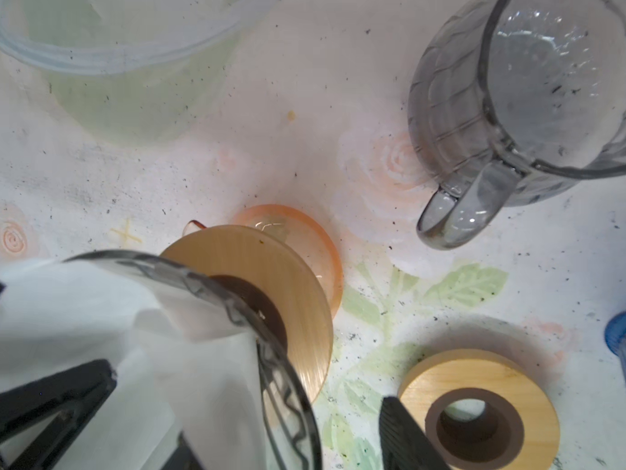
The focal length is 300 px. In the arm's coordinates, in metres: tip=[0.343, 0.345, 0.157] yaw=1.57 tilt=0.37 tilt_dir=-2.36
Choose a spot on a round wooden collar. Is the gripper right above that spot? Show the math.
Round wooden collar: at (227, 251)
Spot straight below the gripper: (301, 414)
Error right in the image ≈ -0.046 m
Error up in the image ≈ 0.036 m
Image right, in the arm's axes = (cos(yaw), sin(yaw)) = (cos(1.57), sin(1.57)) = (0.001, 1.000)
Image up, in the arm's axes = (-sin(yaw), cos(yaw)) = (-1.000, 0.001)
Move = error right * image right + error up * image up = -0.046 * (0.001, 1.000) + 0.036 * (-1.000, 0.001) = (-0.036, -0.046) m
Target = tip + move = (0.343, 0.345) + (-0.036, -0.046) = (0.307, 0.299) m
Length of the move = sqrt((-0.036)^2 + (-0.046)^2) = 0.058 m
Lined up (within 0.02 m)? 0.058 >= 0.02, so no
